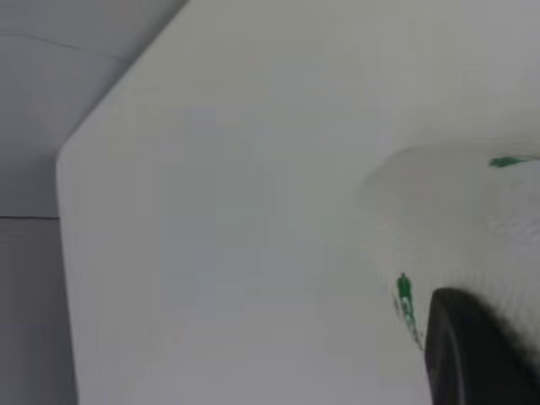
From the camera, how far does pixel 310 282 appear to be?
0.280m

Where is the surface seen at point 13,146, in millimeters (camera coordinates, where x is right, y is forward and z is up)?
(-305, 607, 72)

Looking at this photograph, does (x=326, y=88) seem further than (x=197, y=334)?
No

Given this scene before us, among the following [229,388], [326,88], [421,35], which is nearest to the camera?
[421,35]

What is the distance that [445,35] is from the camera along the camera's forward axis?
0.752ft

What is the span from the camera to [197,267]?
35.5 centimetres

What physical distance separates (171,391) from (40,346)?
0.378 m

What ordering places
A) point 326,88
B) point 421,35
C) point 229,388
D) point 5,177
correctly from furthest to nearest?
point 5,177 > point 229,388 > point 326,88 > point 421,35

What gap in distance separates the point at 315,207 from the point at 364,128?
50mm

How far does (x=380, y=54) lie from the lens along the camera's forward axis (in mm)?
254

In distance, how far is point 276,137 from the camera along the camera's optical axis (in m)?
0.302

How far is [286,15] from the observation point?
0.301m

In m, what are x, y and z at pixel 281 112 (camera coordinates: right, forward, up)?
(0.003, 0.300, 0.056)

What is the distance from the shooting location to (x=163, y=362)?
38.4 cm

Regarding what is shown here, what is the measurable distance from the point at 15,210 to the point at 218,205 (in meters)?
0.546

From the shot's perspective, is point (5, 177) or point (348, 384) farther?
point (5, 177)

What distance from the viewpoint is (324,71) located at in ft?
0.915

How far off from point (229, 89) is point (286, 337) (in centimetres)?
16.1

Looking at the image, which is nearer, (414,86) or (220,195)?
(414,86)

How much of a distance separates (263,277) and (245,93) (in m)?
0.115

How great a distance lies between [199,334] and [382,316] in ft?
0.487

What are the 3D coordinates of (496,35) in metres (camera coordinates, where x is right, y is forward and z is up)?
(0.090, 0.212, 0.070)

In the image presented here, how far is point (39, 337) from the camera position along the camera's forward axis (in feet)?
2.224
